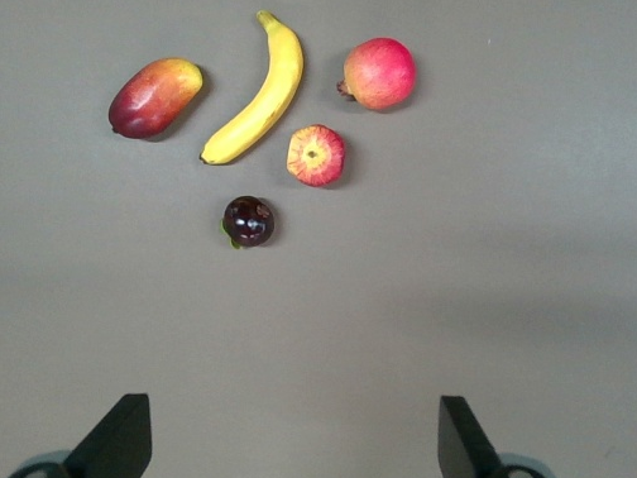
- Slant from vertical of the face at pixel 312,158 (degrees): 87
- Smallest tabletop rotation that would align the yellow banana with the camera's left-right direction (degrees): 68
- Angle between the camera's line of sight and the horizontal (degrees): 81
